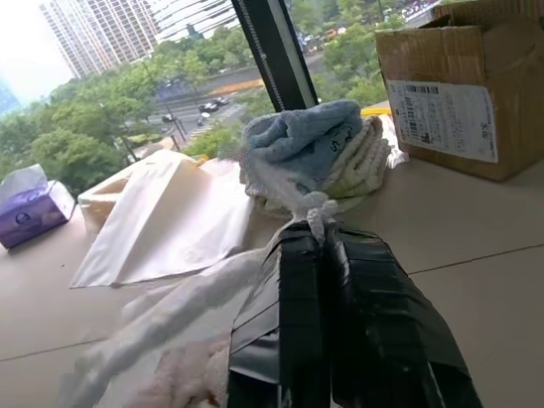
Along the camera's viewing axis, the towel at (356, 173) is 38.6 centimeters out.
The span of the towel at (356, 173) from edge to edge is 5.0 centimeters.
